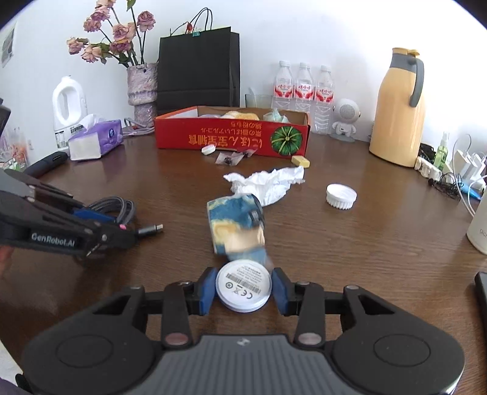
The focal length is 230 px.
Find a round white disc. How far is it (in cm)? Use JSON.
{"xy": [243, 287], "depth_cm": 13.2}
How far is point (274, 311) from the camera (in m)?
0.15
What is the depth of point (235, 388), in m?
0.04
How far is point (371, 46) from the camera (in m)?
0.47
